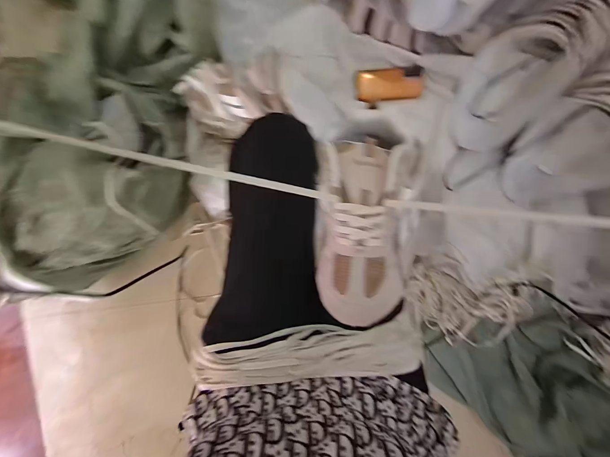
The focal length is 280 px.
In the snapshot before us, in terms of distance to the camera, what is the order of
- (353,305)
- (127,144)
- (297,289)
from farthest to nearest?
(127,144) > (297,289) > (353,305)

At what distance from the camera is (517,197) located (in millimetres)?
704

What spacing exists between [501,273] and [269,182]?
2.190ft

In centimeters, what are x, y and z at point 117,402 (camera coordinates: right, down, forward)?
(-52.5, 48.9, 78.4)

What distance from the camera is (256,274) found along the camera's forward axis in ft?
1.267

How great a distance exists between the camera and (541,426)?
65.1 cm

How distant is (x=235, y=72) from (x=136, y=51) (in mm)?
234

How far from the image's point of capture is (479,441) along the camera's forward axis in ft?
2.526

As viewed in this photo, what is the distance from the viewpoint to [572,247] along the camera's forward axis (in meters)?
0.686

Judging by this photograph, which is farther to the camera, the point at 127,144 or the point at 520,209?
the point at 520,209

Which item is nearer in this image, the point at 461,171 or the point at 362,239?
the point at 362,239

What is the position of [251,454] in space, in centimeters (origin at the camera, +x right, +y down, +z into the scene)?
(-4.4, 18.7, 23.0)

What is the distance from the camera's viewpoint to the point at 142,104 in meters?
0.599

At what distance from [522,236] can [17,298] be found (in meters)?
1.250

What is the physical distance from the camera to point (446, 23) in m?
0.588

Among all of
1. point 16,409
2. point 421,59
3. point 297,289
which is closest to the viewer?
point 297,289

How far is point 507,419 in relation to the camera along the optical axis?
2.240 ft

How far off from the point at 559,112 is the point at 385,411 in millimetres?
691

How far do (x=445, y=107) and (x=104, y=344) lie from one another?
3.589ft

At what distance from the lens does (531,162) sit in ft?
2.162

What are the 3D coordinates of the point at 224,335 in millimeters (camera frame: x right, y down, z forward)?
(-101, 134, 349)

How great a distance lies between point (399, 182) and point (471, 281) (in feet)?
1.665

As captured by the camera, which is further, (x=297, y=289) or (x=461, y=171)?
(x=461, y=171)
